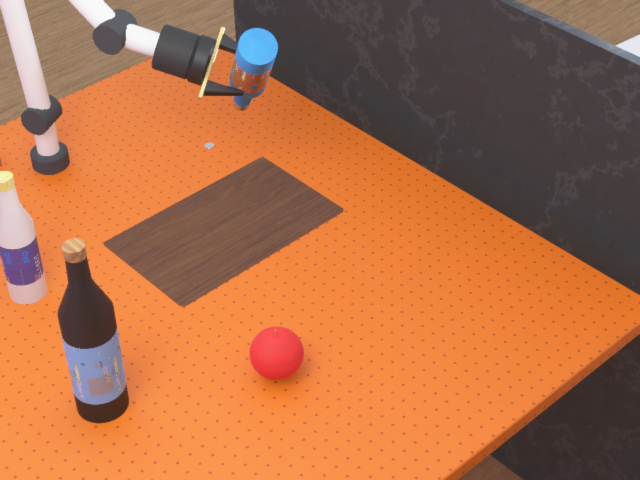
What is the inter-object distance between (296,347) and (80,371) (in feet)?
1.021

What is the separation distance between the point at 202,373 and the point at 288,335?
0.487 feet

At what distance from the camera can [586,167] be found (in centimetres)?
202.3

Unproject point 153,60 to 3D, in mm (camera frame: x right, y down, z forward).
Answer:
(-261, -281, 1886)

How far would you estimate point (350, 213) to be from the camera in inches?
82.19

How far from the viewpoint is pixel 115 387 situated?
169.6 centimetres

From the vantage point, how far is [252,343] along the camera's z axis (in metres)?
1.766

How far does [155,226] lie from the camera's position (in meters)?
2.065

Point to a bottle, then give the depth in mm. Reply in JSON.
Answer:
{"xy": [252, 65], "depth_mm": 1812}

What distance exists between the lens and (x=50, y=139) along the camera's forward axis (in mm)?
2151

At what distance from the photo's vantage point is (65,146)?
219.3cm

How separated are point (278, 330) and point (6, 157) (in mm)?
753

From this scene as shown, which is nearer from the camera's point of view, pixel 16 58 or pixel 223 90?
pixel 223 90

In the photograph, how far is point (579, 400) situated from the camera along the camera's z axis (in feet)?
7.603

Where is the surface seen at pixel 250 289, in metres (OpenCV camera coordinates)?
(-0.112, 0.080, 1.940)

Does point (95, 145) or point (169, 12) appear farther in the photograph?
point (169, 12)

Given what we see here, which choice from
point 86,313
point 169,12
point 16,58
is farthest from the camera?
point 169,12

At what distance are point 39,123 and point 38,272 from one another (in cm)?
33.6
